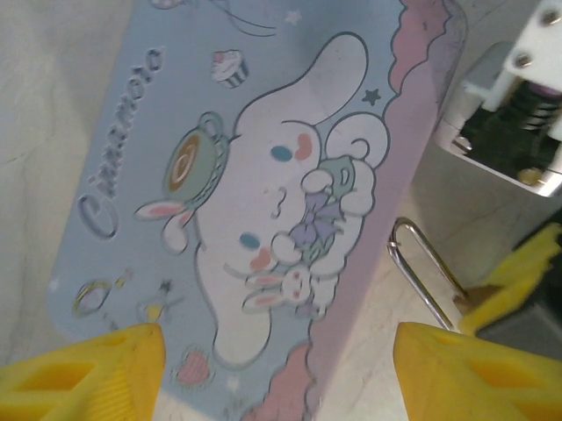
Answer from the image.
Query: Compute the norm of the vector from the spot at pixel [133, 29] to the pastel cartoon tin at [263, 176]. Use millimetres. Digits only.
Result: 83
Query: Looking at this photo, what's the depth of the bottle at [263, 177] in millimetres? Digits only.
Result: no bottle in this image
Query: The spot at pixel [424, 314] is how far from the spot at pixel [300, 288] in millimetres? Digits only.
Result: 94
